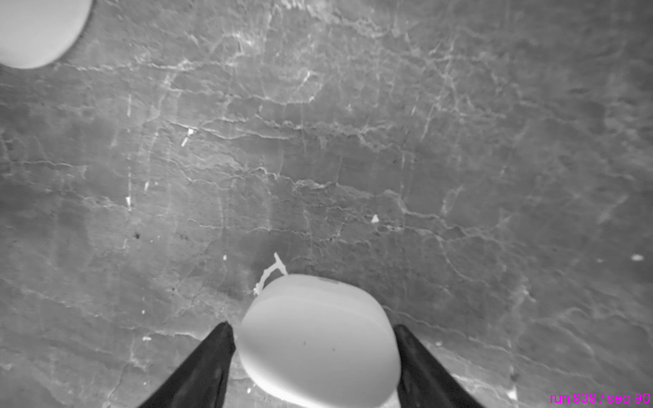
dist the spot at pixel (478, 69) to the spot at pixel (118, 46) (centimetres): 14.7
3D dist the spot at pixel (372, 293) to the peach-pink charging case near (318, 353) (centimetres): 3.4
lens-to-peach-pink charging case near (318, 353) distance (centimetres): 8.0
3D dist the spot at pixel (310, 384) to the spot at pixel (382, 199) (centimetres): 7.0
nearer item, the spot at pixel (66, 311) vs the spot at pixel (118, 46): spot at pixel (118, 46)
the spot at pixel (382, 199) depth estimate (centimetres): 9.4
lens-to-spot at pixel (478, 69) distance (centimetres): 8.3
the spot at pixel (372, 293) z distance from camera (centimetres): 10.1
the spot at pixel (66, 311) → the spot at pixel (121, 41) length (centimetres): 13.6
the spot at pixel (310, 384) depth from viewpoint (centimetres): 8.1
